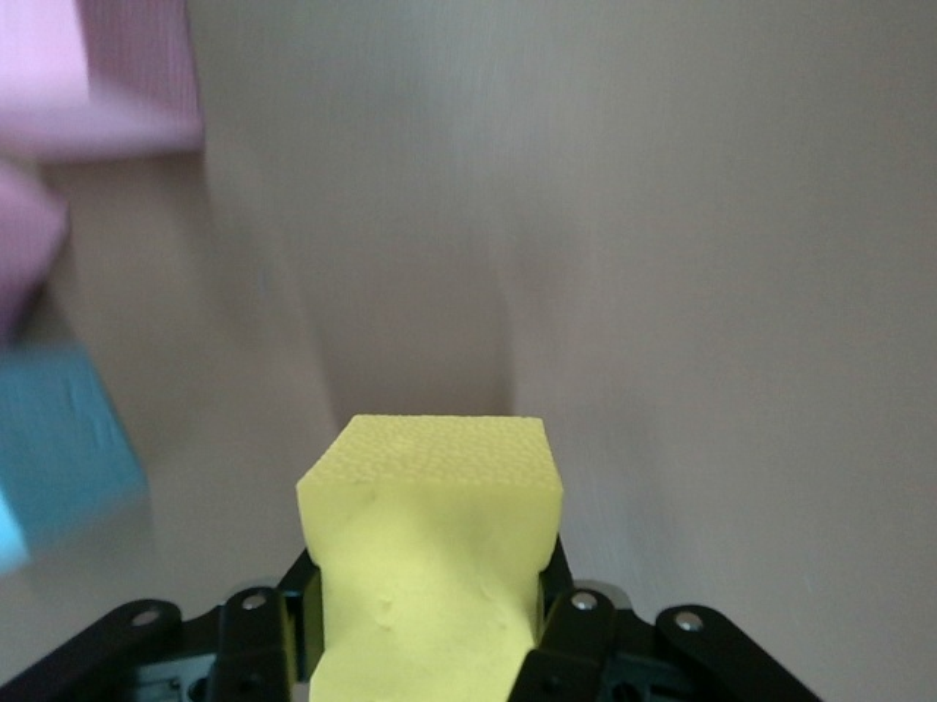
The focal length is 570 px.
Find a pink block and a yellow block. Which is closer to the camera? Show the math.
Pink block: at (95, 72), depth ~ 15.6 cm
Yellow block: at (431, 512), depth ~ 12.4 cm
Comparison: 12.4 < 15.6
Closer to the camera: yellow block
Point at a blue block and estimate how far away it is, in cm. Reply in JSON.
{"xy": [69, 464], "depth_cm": 19.8}
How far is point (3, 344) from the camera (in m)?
0.226
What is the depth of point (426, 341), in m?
0.218
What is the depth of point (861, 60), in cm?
19.6
